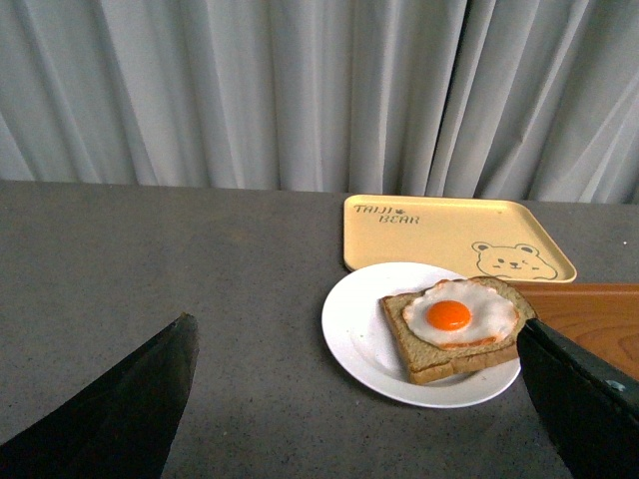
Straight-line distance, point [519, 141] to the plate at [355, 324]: 463 mm.
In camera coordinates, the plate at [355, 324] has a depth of 423 mm.
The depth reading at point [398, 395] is 334 mm.
